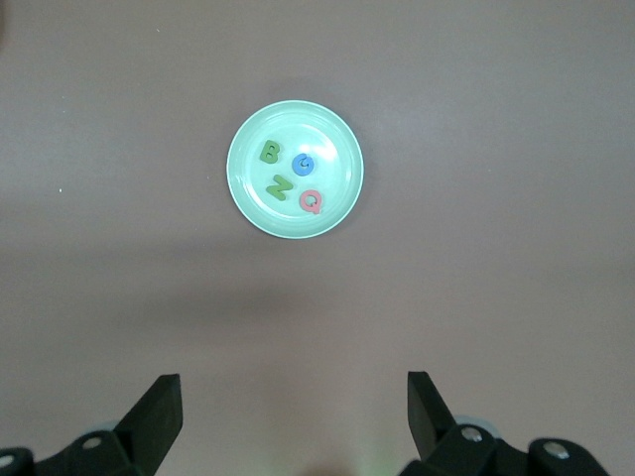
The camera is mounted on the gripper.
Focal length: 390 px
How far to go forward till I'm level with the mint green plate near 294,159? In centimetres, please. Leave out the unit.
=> 42.5
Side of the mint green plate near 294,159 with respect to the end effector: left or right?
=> left
